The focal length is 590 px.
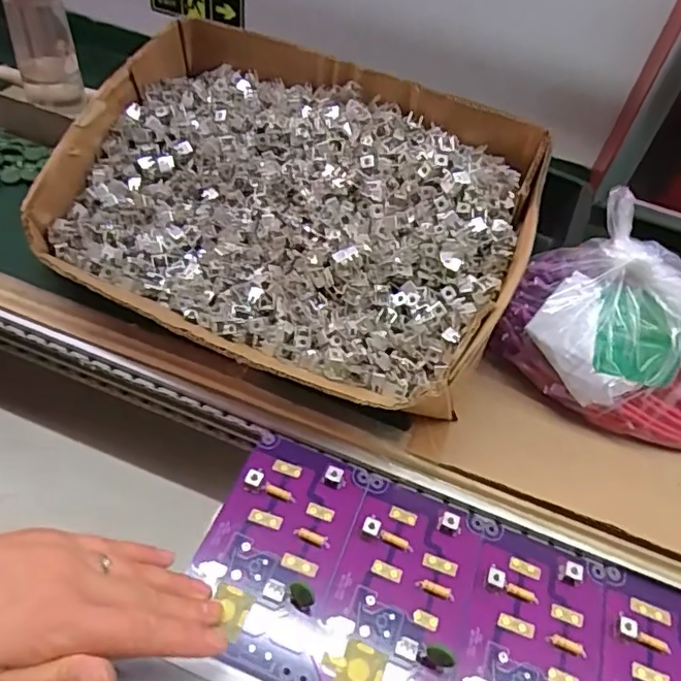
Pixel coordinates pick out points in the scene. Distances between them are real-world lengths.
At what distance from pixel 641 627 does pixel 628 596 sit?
0.064 feet

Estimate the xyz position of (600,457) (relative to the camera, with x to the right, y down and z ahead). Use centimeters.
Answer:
(19.3, 8.7, 43.2)

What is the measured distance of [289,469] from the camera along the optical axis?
0.411 m

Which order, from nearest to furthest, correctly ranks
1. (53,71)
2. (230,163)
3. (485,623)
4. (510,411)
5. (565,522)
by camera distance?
(485,623) < (565,522) < (510,411) < (230,163) < (53,71)

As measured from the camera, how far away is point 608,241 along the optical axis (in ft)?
1.423

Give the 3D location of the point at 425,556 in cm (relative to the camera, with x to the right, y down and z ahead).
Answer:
(5.5, 14.0, 38.1)

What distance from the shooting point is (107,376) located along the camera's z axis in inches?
18.39

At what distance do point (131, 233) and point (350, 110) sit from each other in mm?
217

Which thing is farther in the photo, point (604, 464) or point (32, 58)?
point (32, 58)

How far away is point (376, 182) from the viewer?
18.41 inches

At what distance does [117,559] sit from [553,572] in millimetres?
269

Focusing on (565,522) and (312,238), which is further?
(312,238)

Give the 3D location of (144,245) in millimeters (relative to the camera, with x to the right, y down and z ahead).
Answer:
(-156, -77, 472)

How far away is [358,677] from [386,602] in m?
0.045

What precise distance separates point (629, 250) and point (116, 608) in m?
0.397

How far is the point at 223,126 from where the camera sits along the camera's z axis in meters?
0.530

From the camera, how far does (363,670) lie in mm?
333

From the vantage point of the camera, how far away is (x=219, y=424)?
0.454 meters

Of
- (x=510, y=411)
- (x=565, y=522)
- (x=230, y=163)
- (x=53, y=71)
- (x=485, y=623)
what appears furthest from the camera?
(x=53, y=71)

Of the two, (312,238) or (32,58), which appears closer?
(312,238)

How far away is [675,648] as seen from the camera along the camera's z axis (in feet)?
1.177

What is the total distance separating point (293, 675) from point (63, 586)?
13.2cm

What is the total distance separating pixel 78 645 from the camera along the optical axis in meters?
0.272
